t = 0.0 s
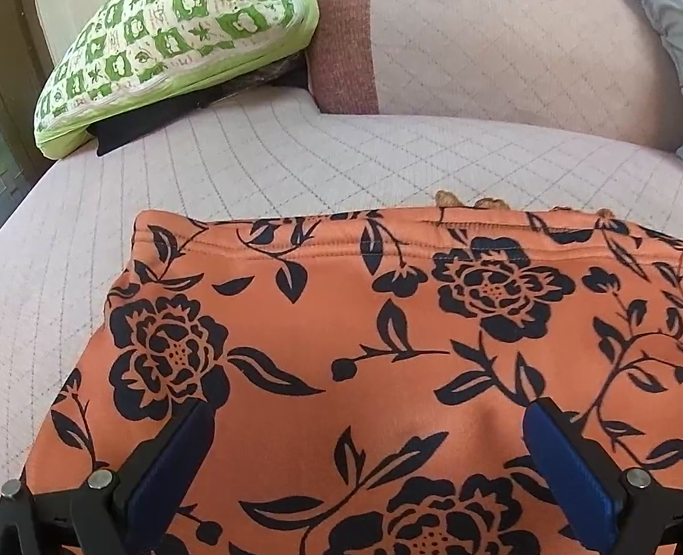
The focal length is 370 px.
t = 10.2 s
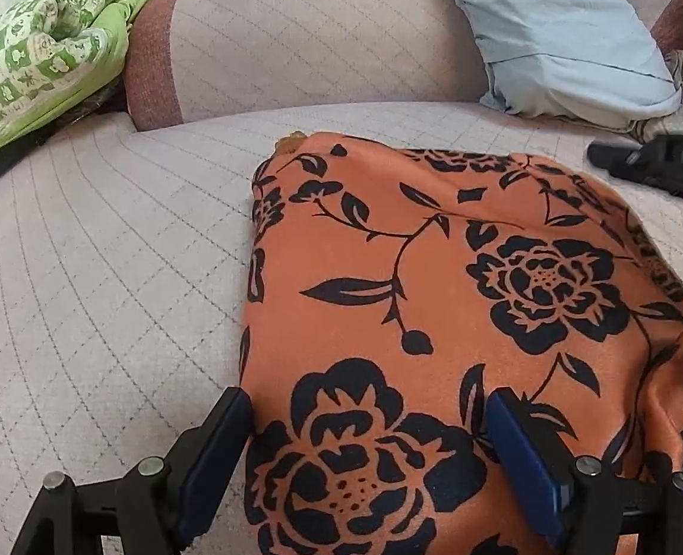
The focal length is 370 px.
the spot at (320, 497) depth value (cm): 9.5
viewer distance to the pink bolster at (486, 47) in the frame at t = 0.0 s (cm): 34.3
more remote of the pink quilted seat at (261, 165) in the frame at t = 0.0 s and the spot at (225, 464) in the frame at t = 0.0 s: pink quilted seat at (261, 165) in the frame at t = 0.0 s
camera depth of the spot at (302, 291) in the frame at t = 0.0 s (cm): 18.6
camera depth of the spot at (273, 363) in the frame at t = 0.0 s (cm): 15.8
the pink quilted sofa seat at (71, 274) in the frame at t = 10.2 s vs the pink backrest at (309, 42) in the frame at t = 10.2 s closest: pink quilted sofa seat
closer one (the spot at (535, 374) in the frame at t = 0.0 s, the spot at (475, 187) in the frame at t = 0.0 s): spot at (535, 374) in the frame at t = 0.0 s
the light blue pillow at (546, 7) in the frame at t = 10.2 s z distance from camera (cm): 28.8
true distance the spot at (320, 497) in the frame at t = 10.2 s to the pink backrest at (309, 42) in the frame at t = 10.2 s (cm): 47.8
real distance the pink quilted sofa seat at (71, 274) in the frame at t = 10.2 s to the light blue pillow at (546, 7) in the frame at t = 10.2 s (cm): 54.4
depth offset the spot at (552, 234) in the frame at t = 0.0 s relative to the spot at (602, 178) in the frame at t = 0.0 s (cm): -7.4
